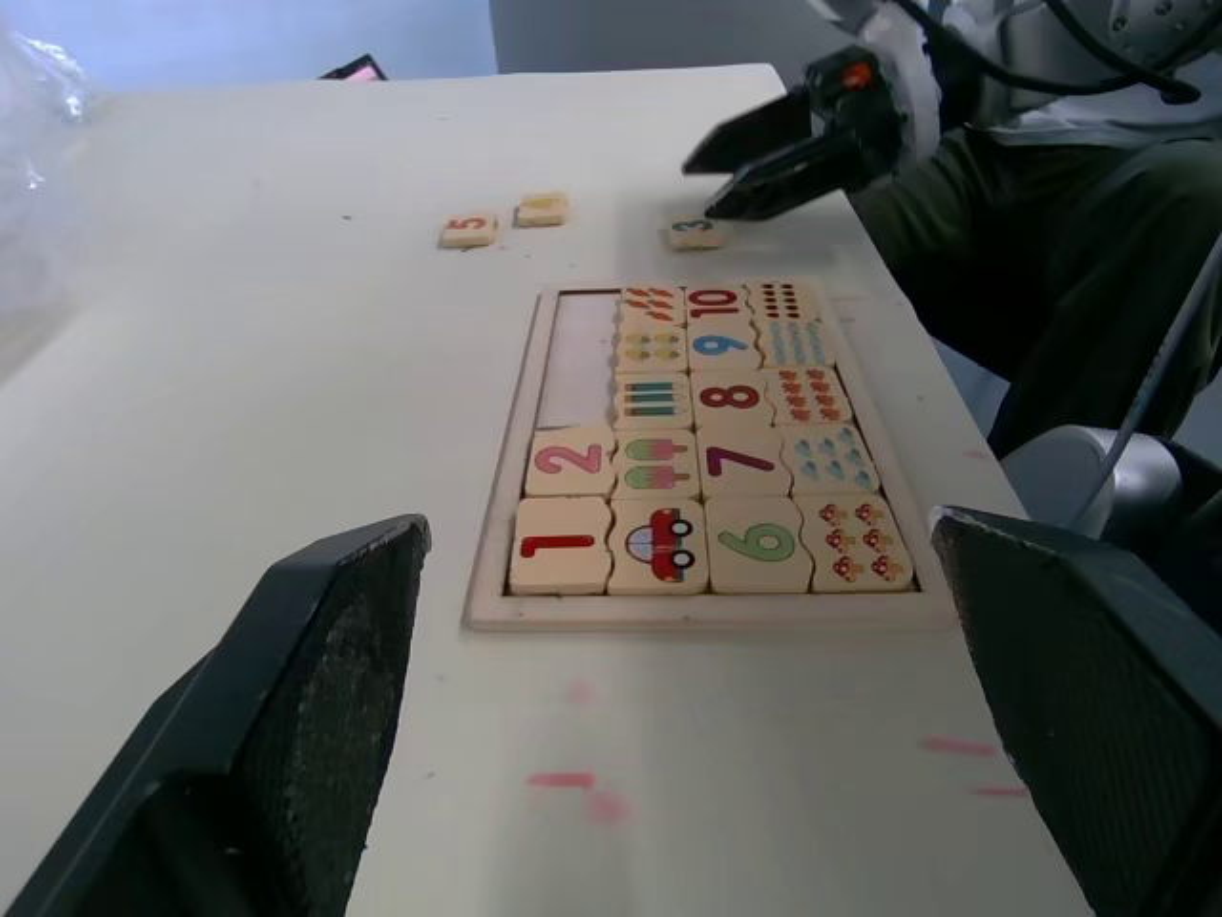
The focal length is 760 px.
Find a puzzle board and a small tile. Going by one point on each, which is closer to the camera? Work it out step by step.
Puzzle board: at (697, 472), depth ≈ 24.1 cm
Small tile: at (659, 549), depth ≈ 21.5 cm
Depths: 21.5 < 24.1
Closer: small tile
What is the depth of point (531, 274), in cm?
37.2
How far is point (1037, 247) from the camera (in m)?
0.965
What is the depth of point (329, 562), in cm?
7.5
